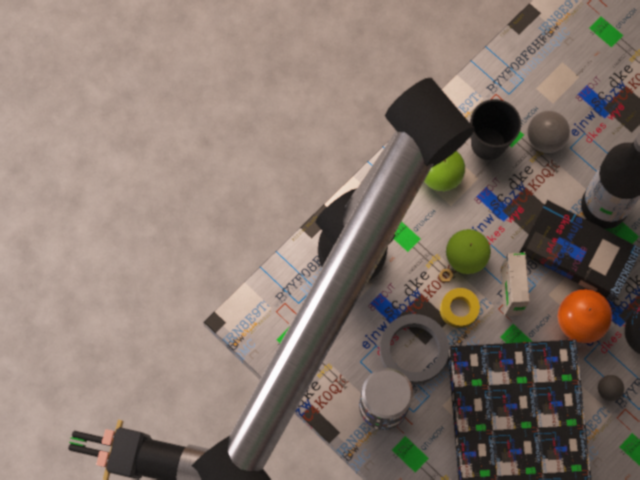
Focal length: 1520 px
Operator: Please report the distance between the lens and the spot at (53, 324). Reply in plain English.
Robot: The depth is 3.2 m.
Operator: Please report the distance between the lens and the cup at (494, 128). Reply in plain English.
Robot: The depth is 2.4 m.
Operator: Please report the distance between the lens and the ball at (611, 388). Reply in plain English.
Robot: The depth is 2.3 m.
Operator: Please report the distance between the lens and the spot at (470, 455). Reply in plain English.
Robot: The depth is 2.2 m.
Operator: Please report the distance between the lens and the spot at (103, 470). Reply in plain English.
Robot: The depth is 3.1 m.
